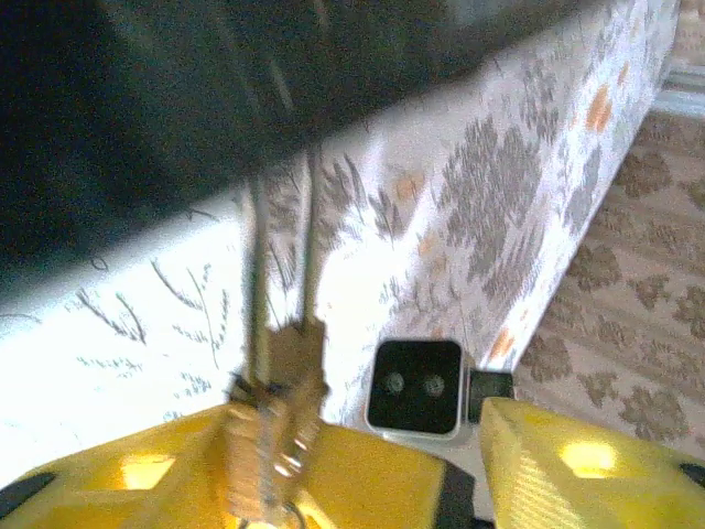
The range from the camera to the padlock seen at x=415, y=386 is 19 centimeters.
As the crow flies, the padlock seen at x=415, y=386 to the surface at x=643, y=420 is 49 centimeters.
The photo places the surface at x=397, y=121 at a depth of 17 centimeters.
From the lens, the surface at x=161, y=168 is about 11 centimeters away.
